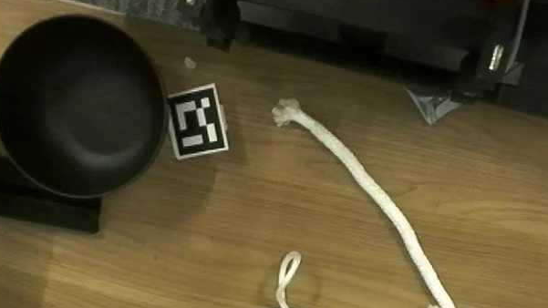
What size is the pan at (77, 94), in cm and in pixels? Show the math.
Actual size ≈ 17.2 cm
Edges: (35, 24), (120, 186)
Apparent size = √((120 - 35)² + (186 - 24)²) = 183 px
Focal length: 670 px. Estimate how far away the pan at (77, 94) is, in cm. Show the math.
Depth = focal length × actual size / apparent size = 670 × 17.2 / 183 = 63.0 cm
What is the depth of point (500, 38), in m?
0.51
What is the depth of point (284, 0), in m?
0.54
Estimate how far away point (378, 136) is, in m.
0.69
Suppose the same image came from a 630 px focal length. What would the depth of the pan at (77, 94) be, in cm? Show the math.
Depth = focal length × actual size / apparent size = 630 × 17.2 / 183 = 59.2 cm
